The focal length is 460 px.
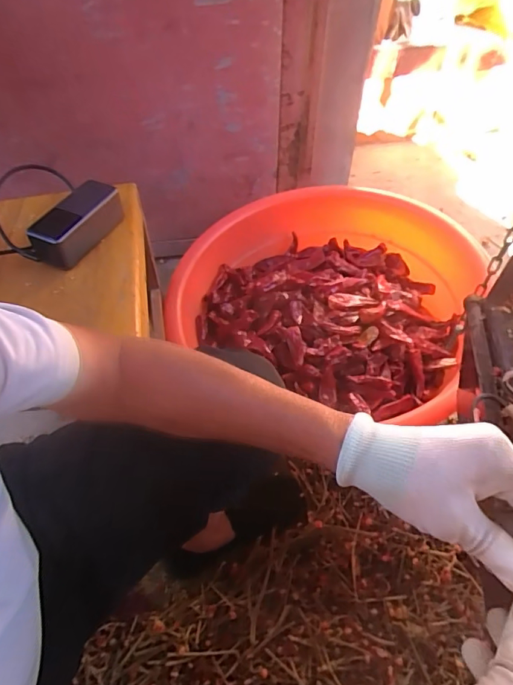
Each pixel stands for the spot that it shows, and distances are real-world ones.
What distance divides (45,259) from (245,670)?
2.039 feet

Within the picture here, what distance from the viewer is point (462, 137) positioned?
1413mm

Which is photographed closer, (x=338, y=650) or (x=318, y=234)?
(x=338, y=650)

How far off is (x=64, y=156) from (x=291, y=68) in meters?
0.485

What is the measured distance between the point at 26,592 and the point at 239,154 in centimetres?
86.7

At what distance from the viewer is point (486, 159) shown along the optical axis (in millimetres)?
1485

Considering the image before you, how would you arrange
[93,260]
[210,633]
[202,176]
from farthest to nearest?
[202,176] → [210,633] → [93,260]

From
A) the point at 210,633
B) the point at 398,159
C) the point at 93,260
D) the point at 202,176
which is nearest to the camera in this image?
the point at 93,260

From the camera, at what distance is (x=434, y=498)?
0.861 ft

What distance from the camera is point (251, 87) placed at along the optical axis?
2.843 ft

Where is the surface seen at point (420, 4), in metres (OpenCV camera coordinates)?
(0.392, -0.804, 1.091)

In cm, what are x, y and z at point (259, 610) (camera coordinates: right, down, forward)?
(0.4, 39.9, 68.3)

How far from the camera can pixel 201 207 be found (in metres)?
1.061

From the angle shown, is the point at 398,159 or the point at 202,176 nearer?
the point at 202,176

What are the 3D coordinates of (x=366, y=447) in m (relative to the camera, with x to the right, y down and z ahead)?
(0.069, 0.066, 0.289)

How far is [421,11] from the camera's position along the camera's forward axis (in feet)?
3.565

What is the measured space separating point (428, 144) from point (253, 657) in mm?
1394

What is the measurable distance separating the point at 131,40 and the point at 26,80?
0.201 meters

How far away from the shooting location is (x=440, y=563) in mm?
705

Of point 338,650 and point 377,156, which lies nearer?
point 338,650

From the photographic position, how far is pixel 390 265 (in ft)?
3.138

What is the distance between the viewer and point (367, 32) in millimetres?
935

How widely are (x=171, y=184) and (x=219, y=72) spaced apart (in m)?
0.256
